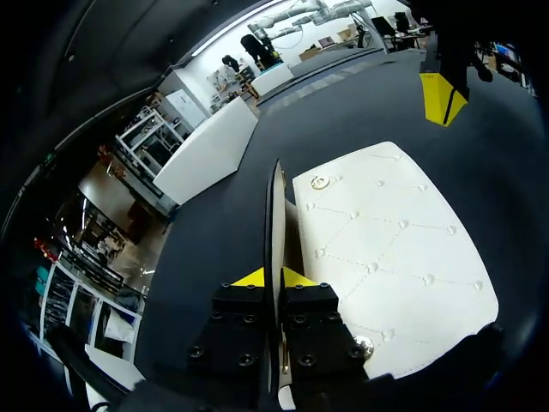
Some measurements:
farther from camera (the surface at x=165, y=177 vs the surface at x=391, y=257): surface at x=165, y=177
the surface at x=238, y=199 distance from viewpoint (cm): 39.4
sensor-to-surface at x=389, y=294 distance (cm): 8.4
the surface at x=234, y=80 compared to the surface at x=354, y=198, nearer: surface at x=354, y=198
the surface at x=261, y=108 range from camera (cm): 102.0
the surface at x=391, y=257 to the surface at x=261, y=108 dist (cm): 113.0
